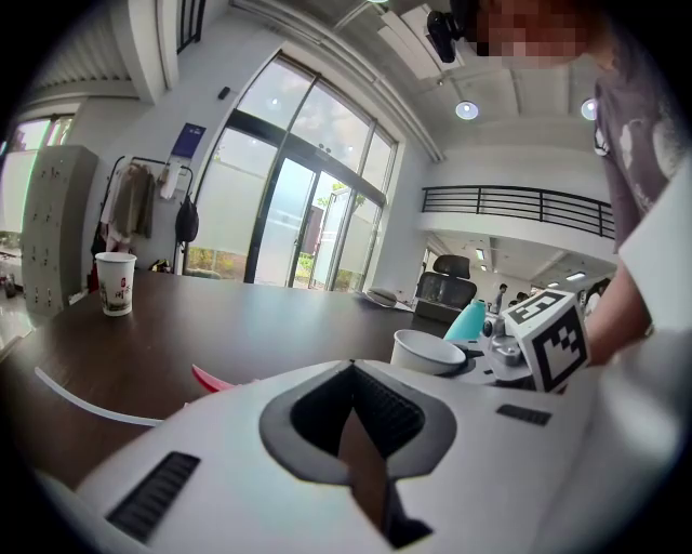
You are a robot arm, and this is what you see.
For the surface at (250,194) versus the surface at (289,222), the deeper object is the surface at (289,222).
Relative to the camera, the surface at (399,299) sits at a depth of 4.39 m.
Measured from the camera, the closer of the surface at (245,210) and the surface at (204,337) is the surface at (204,337).
